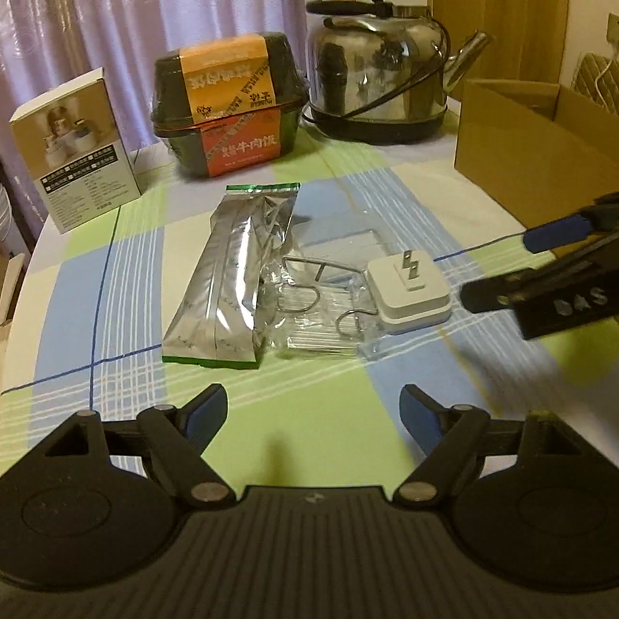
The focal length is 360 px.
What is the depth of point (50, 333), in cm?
29.1
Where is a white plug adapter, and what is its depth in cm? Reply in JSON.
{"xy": [410, 293], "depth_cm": 26.1}
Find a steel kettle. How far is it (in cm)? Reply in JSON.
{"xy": [384, 86], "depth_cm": 41.4}
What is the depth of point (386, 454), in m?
0.210
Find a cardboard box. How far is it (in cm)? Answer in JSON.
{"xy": [560, 138], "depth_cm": 24.4}
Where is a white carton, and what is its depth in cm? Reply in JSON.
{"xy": [76, 148], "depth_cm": 33.6}
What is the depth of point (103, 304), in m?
0.312
